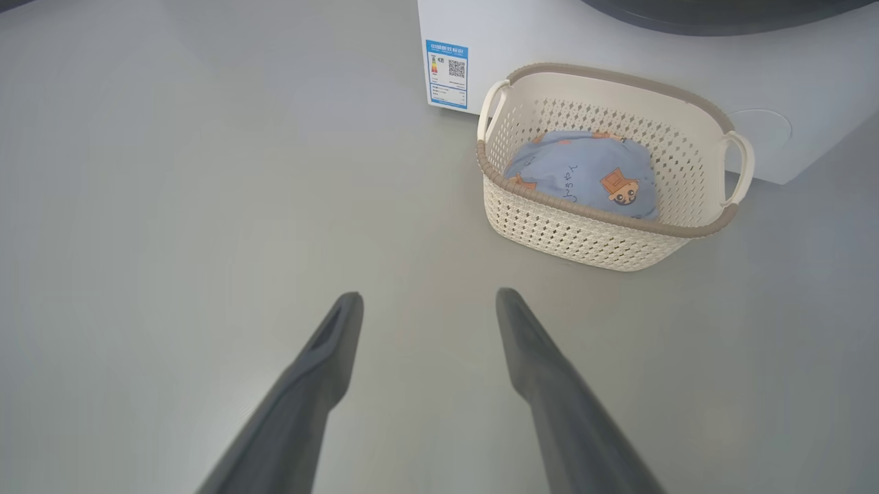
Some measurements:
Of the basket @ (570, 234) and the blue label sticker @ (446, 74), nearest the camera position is the basket.
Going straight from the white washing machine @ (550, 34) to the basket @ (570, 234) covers 25.0 centimeters.
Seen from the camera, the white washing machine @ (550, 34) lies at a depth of 41.4 centimeters.
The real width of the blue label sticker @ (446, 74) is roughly 6.4 centimeters.
